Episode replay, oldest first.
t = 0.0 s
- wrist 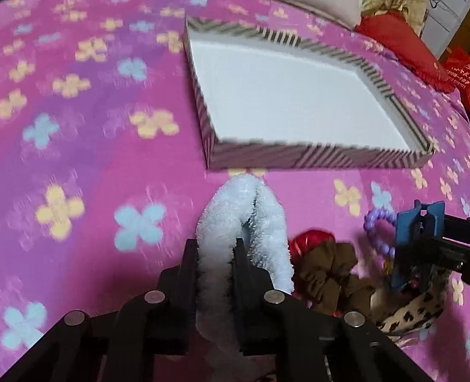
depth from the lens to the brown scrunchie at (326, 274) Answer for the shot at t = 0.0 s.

15.6 centimetres

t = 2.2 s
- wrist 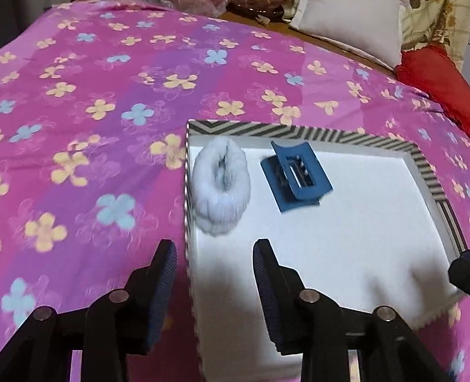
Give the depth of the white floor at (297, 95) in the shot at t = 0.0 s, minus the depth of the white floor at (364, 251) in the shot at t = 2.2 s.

7.0 centimetres

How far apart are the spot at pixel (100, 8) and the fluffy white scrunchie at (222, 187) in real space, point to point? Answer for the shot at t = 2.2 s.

61.1 centimetres

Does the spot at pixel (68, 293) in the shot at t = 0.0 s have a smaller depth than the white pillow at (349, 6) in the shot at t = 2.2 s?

Yes

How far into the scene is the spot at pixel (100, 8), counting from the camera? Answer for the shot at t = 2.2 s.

46.5 centimetres

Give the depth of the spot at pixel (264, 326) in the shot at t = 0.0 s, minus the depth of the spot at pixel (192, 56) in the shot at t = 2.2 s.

-31.9 centimetres

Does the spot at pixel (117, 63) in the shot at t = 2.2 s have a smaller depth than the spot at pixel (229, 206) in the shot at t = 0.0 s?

No

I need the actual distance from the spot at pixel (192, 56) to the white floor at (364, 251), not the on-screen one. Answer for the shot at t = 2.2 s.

38.0 centimetres

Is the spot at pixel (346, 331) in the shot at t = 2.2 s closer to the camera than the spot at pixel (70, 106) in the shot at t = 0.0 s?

Yes

